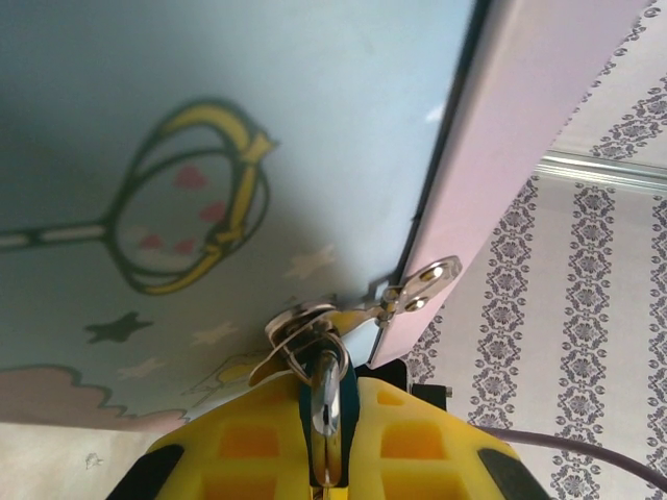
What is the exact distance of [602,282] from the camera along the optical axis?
27.61 inches

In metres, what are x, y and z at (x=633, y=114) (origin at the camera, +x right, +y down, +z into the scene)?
(0.468, -0.213, 0.618)

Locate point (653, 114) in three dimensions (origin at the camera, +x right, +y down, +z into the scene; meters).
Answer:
(0.492, -0.209, 0.609)

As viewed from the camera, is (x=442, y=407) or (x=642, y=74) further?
(x=642, y=74)

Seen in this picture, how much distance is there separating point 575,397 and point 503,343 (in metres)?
0.136

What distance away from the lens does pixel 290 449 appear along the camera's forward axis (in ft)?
0.207

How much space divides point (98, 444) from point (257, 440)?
178 mm

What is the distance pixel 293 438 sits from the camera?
67mm

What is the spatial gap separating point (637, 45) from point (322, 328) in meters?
0.645

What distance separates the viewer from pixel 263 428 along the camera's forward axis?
0.069 metres

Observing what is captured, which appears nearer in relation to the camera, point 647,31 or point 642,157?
point 647,31

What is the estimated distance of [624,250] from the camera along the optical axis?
71.3cm

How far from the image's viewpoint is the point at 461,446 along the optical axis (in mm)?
64

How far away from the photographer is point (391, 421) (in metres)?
0.072

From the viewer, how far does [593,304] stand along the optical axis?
27.28 inches

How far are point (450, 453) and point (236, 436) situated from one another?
34mm

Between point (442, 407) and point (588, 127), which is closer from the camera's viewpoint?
point (442, 407)
